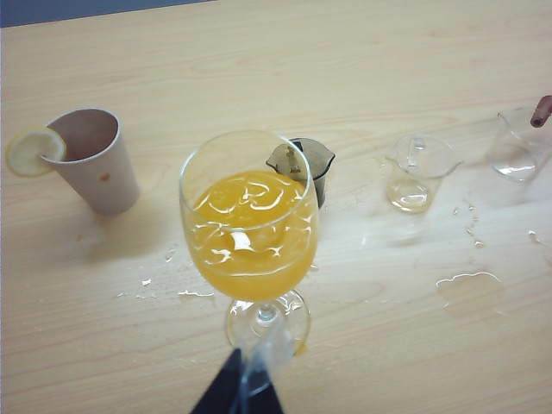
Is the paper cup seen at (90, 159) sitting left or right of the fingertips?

Left

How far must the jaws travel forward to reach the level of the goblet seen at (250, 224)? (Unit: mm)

120 mm

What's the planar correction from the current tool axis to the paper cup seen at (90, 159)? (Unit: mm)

Left: 164 mm, down: 52 mm

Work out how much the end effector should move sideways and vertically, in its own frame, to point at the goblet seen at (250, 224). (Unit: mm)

Left: 10 mm, down: 33 mm

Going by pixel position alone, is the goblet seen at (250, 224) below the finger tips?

No

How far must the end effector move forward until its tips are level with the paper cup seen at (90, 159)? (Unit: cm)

25.8 cm

